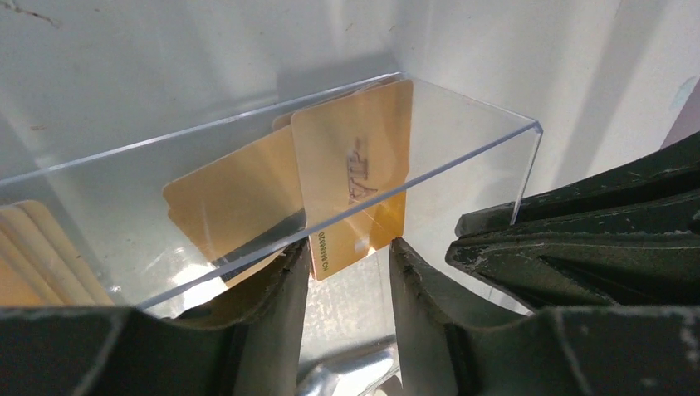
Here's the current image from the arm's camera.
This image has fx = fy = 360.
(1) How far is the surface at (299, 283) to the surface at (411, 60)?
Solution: 3.9in.
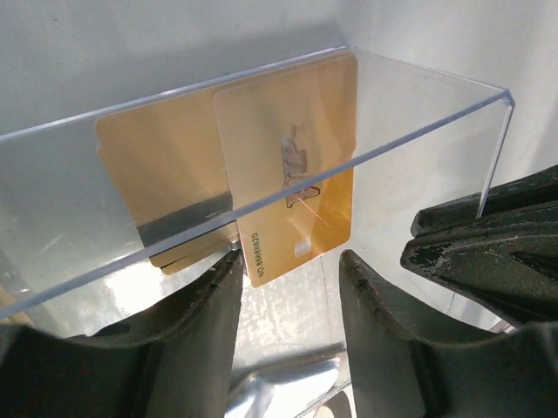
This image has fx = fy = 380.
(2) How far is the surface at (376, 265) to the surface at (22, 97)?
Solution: 7.4in.
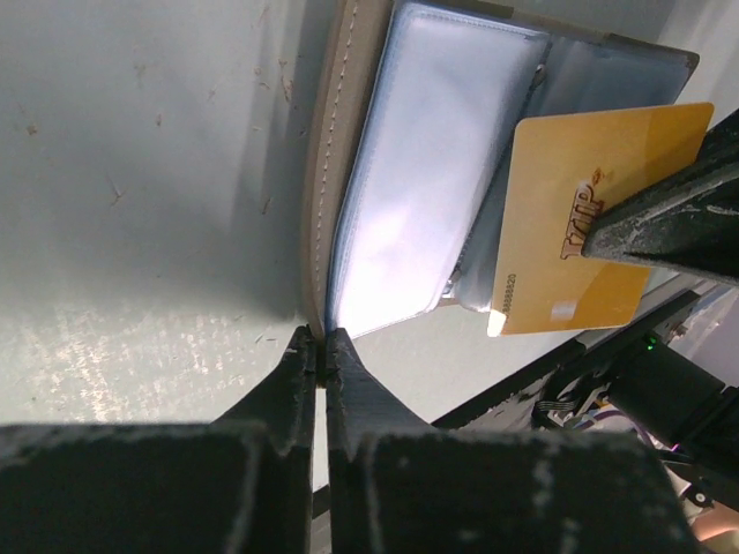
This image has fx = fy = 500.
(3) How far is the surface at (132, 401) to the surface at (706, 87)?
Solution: 10.9in.
